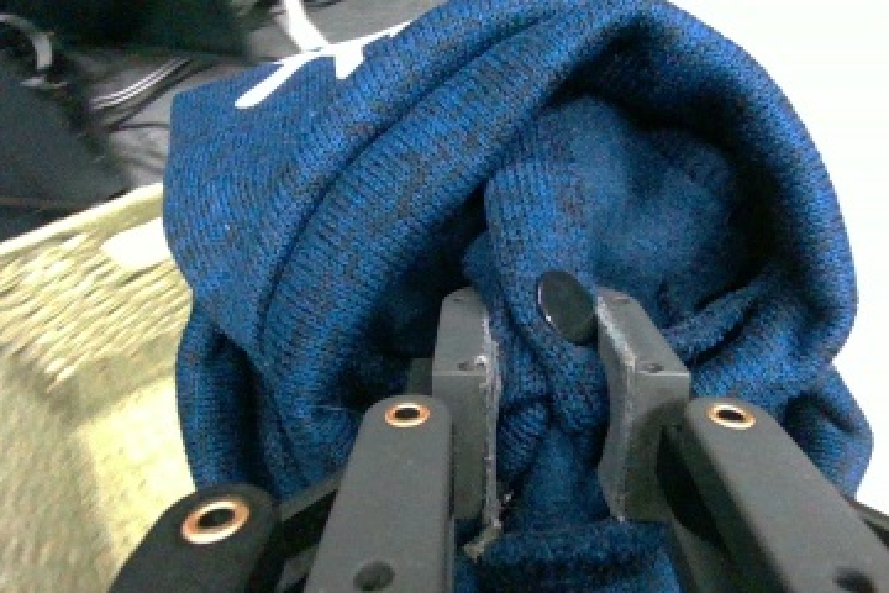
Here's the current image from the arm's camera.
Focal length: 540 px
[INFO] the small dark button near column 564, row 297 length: 12 mm.
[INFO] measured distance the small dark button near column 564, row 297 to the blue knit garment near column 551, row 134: 28 mm.
